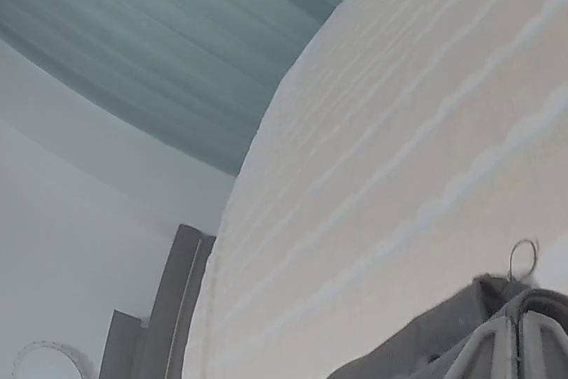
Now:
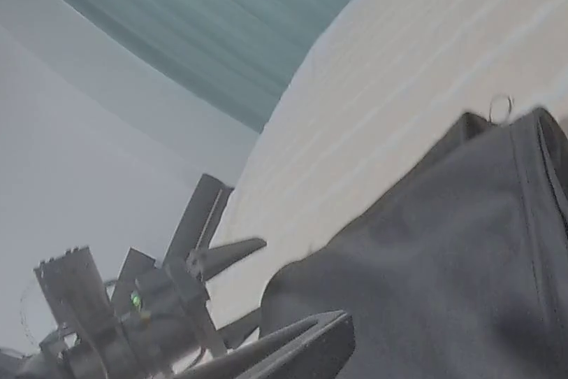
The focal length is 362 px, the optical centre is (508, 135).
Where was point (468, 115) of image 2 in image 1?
[482, 279]
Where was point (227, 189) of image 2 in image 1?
[206, 240]
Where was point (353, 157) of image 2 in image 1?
[334, 263]
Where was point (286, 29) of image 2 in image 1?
[251, 68]
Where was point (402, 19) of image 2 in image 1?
[371, 73]
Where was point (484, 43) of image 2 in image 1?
[480, 135]
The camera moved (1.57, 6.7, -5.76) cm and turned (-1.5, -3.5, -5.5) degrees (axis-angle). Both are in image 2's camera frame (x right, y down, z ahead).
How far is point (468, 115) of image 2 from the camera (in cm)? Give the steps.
Same point in image 1: (482, 279)
Lens distortion: too large to triangulate
Estimated depth ≈ 20.7 cm
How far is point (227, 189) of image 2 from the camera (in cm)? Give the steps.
Same point in image 1: (206, 240)
Lens distortion: too large to triangulate
Estimated depth ≈ 203.7 cm
